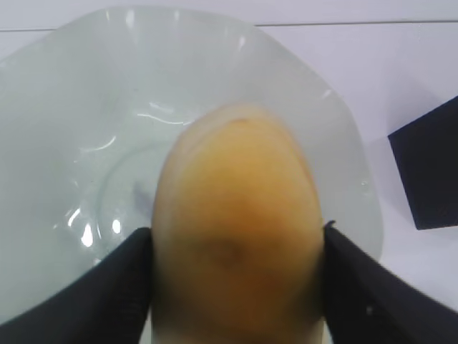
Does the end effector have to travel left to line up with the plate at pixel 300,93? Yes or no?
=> No
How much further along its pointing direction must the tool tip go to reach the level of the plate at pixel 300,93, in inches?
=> To be level with the plate at pixel 300,93, the gripper must still advance 4.3 in.
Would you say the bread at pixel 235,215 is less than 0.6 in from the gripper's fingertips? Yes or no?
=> No
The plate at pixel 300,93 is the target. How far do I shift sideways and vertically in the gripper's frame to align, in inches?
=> To center the plate at pixel 300,93 on the tool axis, the gripper moves 1.6 in to the right and 1.4 in up.
